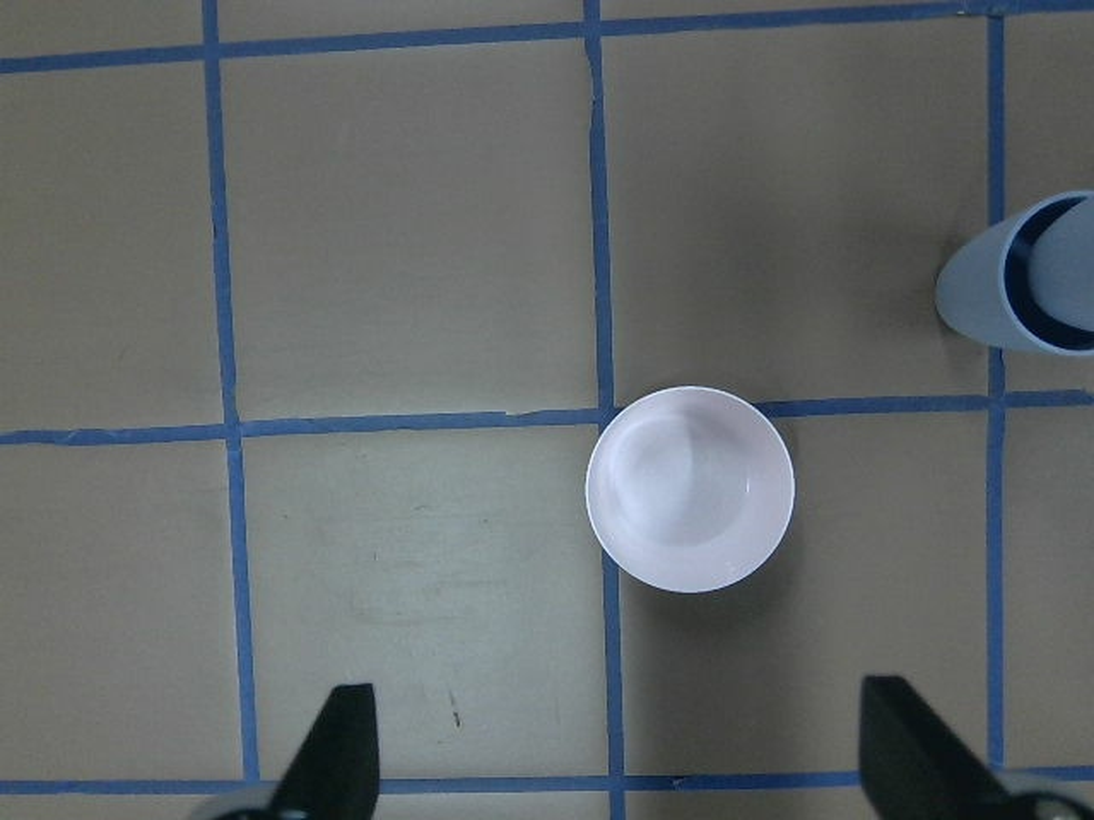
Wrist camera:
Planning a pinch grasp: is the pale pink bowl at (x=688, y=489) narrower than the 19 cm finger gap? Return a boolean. True
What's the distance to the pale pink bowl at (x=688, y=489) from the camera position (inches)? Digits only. 19.6
